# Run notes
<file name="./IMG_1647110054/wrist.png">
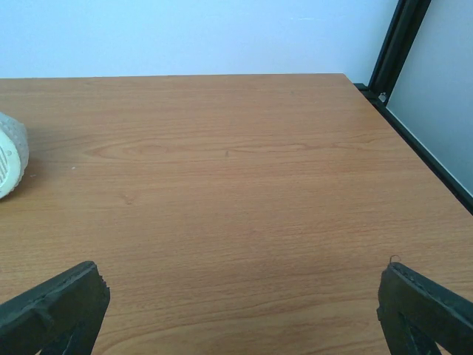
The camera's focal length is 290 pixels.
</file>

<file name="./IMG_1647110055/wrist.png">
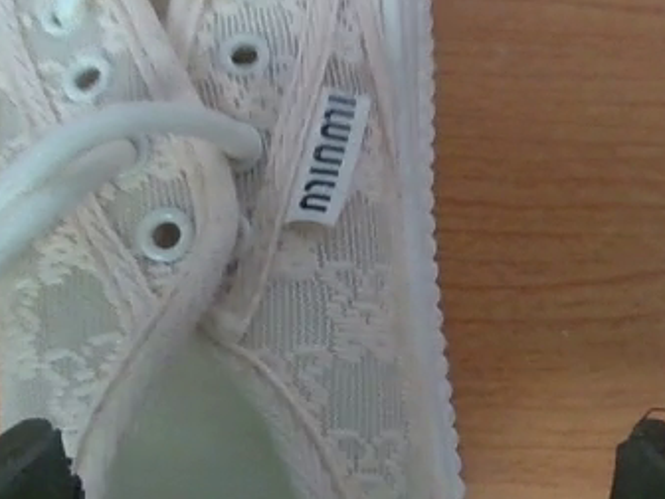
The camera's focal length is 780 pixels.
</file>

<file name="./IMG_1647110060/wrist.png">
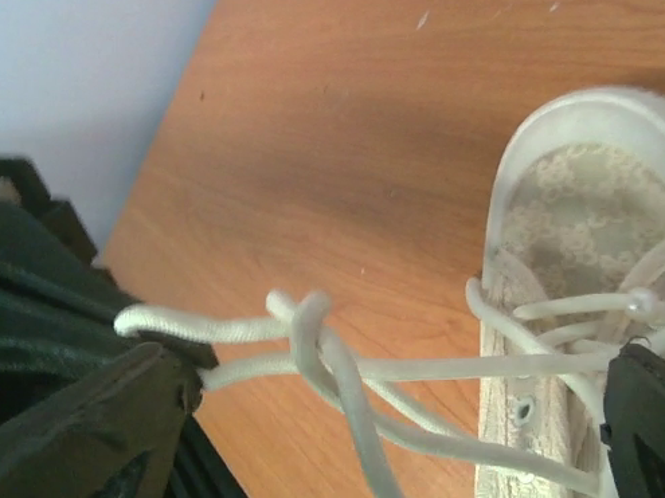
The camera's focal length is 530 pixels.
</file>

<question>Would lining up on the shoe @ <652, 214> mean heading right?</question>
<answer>yes</answer>
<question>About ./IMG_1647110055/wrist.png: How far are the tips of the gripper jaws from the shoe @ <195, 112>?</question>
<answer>Close to 5.9 cm.</answer>
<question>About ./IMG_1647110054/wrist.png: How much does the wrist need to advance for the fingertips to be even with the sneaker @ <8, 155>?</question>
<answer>Something like 12.9 cm.</answer>
